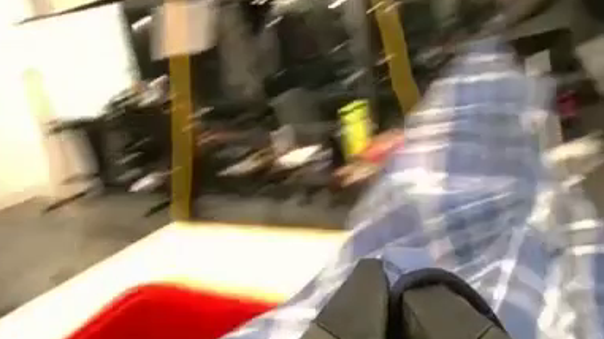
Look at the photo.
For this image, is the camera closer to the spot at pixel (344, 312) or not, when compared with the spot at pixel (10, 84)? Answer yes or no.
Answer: Yes
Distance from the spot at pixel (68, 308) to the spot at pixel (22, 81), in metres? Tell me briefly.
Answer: About 3.745 metres.
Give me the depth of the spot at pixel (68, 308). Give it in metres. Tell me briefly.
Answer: Roughly 1.195 metres from the viewpoint.
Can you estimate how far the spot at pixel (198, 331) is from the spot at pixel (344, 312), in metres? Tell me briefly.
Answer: About 0.628 metres.
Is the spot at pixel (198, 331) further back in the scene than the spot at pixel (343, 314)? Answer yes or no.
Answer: Yes
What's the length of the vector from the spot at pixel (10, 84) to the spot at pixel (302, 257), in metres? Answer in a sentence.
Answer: I get 3.920 metres.
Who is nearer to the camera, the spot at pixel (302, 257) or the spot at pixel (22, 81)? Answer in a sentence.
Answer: The spot at pixel (302, 257) is nearer the lens.
